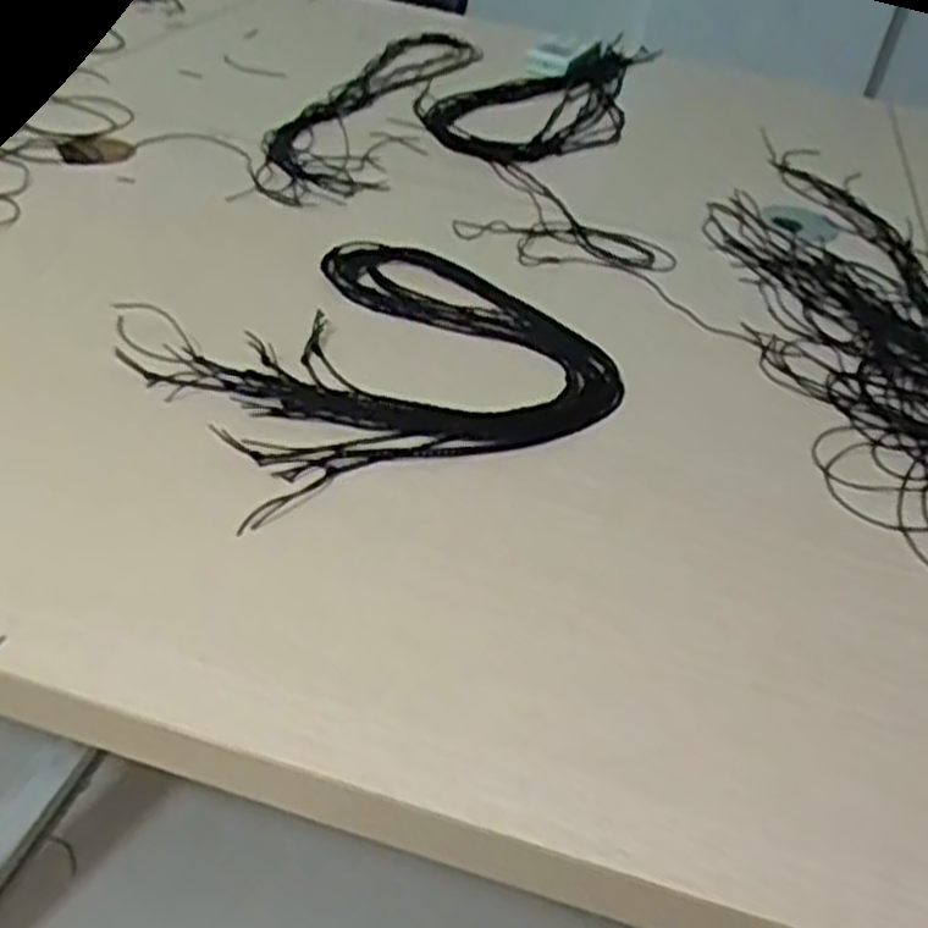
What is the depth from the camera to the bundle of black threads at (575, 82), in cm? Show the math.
Opposite edges: (432, 134), (656, 54)
Actual size across the line of sight: about 22.2 cm
Size in pixels = sqrt((656 - 432)^2 + (134 - 54)^2) = 238 px
Focal length: about 970 px
Distance = focal length * actual size / size in pixels = 970 * 22.2 / 238 = 90.5 cm
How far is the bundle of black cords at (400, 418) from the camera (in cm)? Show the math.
Opposite edges: (119, 306), (624, 393)
Actual size across the line of sight: about 27.2 cm
Size in pixels = sqrt((624 - 119)^2 + (393 - 306)^2) = 512 px
Distance = focal length * actual size / size in pixels = 970 * 27.2 / 512 = 51.5 cm
